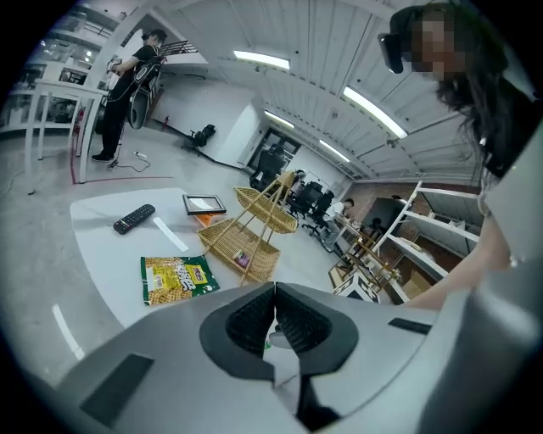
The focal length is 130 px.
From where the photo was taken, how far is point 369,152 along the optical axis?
115.58 inches

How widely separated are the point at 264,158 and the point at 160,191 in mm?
1927

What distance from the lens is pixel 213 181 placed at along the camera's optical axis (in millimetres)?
2341

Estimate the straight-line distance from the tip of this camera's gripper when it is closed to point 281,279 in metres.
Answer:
0.408

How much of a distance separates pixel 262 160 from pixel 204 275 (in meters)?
2.171

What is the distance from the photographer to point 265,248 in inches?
20.77

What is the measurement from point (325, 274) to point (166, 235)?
6.384 feet

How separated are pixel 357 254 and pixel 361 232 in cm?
52.6

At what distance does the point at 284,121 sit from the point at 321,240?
151.53 inches

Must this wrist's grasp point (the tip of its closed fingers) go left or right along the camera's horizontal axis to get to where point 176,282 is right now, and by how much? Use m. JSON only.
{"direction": "left", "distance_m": 0.221}

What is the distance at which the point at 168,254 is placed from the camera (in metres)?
0.278

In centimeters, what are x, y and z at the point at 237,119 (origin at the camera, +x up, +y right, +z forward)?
(321.7, -116.0, 340.5)

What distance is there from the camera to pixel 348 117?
89.05 inches

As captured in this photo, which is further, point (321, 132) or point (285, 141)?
point (285, 141)

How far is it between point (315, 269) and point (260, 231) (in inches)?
36.70

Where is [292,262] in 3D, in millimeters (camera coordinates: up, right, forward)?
(-540, 236, 1543)

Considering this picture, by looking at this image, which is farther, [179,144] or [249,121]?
[249,121]

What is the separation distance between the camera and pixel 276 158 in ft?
6.614

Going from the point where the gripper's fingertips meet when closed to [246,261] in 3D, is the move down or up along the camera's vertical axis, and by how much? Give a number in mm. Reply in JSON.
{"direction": "down", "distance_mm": 74}

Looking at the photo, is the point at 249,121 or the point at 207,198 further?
the point at 249,121

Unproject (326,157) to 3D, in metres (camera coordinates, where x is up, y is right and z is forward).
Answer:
(2.384, 2.023, 4.425)

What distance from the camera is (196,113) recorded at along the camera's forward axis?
3297 millimetres

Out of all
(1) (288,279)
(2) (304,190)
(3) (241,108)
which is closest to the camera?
(1) (288,279)

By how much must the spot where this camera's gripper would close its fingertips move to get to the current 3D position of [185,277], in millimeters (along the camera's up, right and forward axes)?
(-84, -214, 141)

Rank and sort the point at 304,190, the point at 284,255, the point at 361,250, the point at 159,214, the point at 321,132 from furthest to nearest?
the point at 321,132, the point at 304,190, the point at 361,250, the point at 284,255, the point at 159,214

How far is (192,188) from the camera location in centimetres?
162.4

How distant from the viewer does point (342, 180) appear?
4.617 m
